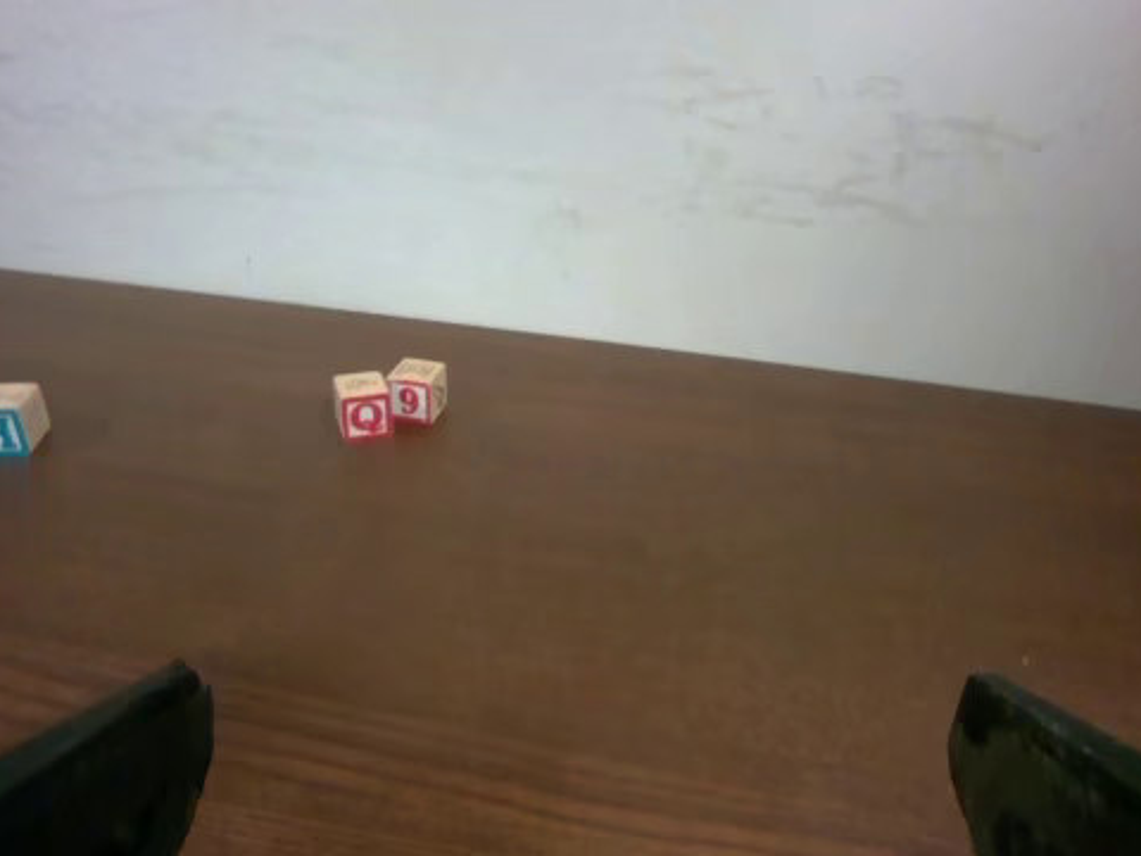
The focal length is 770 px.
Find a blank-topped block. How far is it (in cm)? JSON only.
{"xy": [1, 414], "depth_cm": 41.0}
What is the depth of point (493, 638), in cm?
33.6
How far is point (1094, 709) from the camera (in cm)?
32.6
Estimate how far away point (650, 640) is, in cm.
34.1
